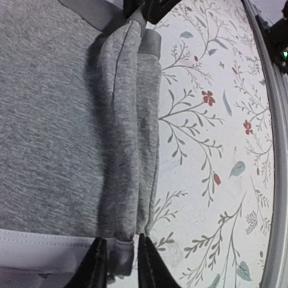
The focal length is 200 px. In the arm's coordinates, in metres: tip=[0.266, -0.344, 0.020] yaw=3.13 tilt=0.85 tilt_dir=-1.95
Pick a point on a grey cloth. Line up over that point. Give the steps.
Grey cloth: pixel (21, 120)
Going straight down, the gripper lands at: (122, 244)
Offset right in the picture ≈ -0.056 m
Offset up in the picture ≈ 0.064 m
Picture right, in the arm's axes = (cos(yaw), sin(yaw)) = (cos(3.13), sin(3.13)) = (-1.000, 0.012)
Picture up, in the arm's axes = (-sin(yaw), cos(yaw)) = (-0.012, -1.000)
Move = offset right × picture right + offset up × picture up = -0.056 × (-1.000, 0.012) + 0.064 × (-0.012, -1.000) = (0.055, -0.065) m
Goal = tip + move = (0.266, -0.344) + (0.055, -0.065) = (0.321, -0.409) m
Length of the move = √(0.055² + (-0.065)²) = 0.085 m
Lined up already (within 0.02 m)? 0.085 ≥ 0.02, so no
